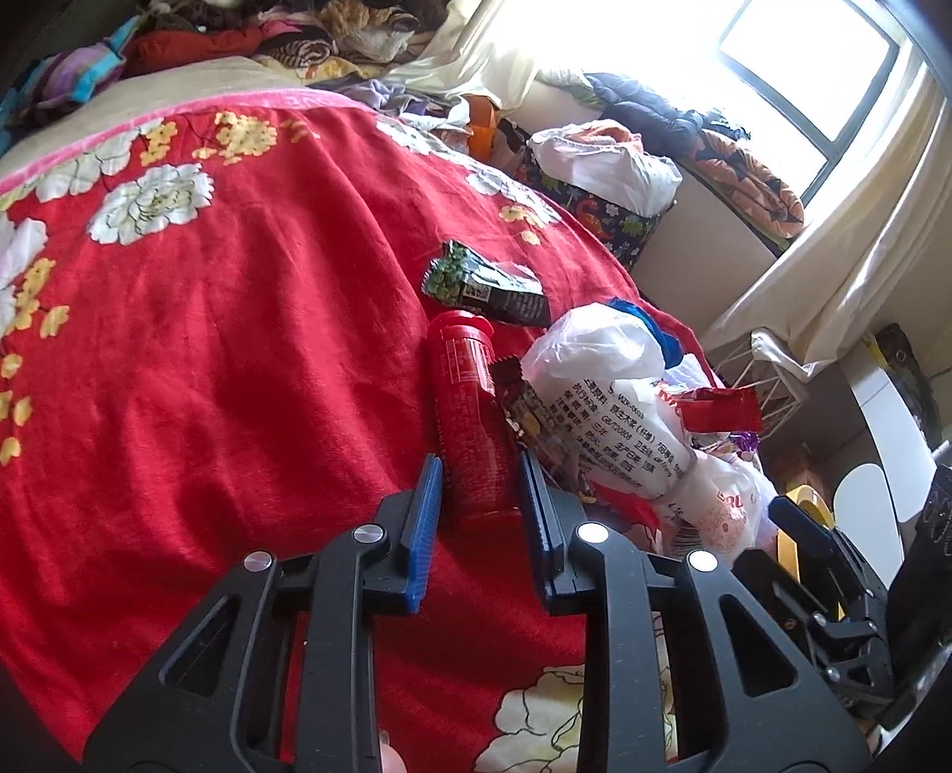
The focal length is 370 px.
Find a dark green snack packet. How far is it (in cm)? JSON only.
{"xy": [485, 285], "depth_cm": 18.8}
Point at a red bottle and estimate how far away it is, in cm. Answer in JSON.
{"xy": [470, 416], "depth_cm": 13.2}
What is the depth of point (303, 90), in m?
0.427
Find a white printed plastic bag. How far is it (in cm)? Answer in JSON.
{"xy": [607, 410], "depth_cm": 12.2}
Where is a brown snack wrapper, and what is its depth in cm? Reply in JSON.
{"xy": [523, 410], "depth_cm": 13.0}
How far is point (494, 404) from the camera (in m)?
0.135
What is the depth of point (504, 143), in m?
1.339
